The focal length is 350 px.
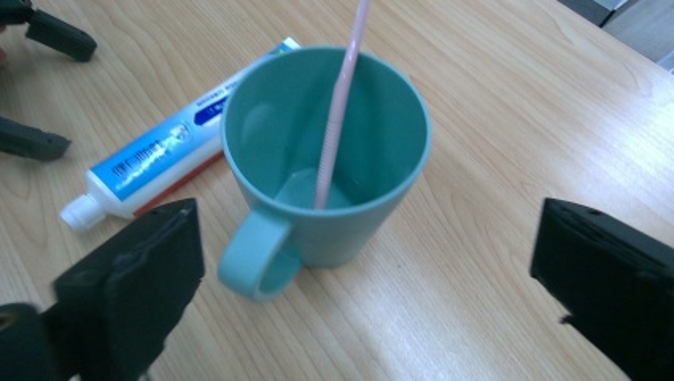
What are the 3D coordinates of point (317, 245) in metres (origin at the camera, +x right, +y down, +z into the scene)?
(-0.009, 0.025, 0.157)

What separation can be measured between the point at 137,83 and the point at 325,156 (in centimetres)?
20.0

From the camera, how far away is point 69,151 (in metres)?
0.24

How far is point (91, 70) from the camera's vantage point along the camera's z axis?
10.99 inches

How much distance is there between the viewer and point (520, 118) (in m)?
0.28

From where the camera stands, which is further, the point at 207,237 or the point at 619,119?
the point at 619,119

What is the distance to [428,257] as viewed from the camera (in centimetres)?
22.2

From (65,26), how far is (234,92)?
21.1cm

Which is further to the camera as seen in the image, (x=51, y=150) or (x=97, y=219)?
(x=51, y=150)

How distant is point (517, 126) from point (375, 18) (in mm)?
165

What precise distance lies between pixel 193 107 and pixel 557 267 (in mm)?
222

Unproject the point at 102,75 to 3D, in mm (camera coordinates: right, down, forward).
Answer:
(-189, -93, 278)

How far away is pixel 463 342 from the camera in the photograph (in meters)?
0.20

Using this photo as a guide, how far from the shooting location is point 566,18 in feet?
1.15

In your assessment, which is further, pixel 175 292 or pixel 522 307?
pixel 522 307

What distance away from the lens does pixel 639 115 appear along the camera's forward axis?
29.3cm

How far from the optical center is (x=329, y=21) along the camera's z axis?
0.32 metres

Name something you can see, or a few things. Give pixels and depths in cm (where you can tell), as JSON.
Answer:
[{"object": "mug", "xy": [334, 159]}, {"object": "pink toothbrush", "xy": [339, 119], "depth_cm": 16.5}]
